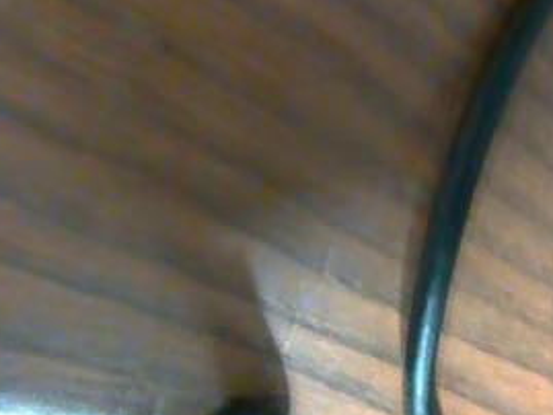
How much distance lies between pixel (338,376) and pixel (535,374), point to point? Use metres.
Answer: I'd say 0.037 metres.
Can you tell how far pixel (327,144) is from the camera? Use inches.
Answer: Maybe 3.1 inches.
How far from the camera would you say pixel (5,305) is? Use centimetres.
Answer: I'd say 8.3 centimetres.
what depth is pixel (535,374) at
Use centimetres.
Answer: Estimated at 10.9 centimetres.
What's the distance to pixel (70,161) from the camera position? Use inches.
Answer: Looks like 3.0 inches.
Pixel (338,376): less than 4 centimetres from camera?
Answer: no
